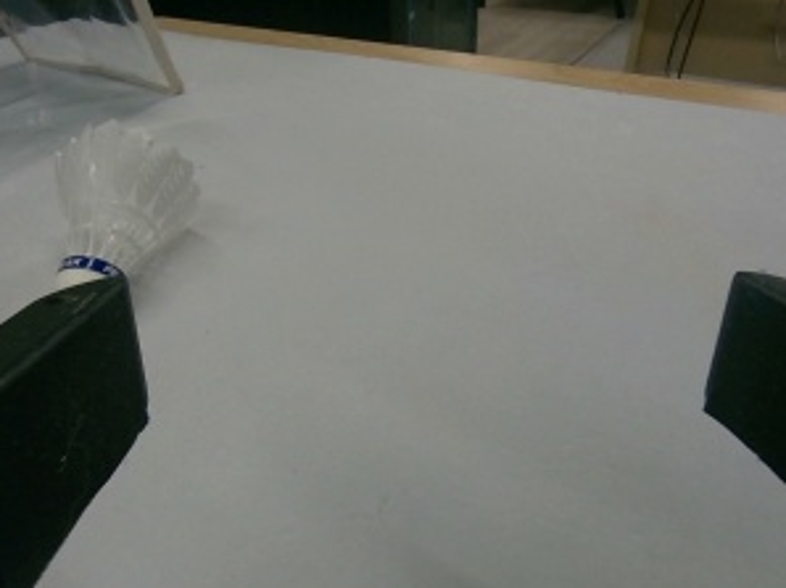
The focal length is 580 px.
A grasp on the shuttlecock requires a jaw opening of about 0.057 meters.
The range from the camera to the shuttlecock is 0.239 meters.
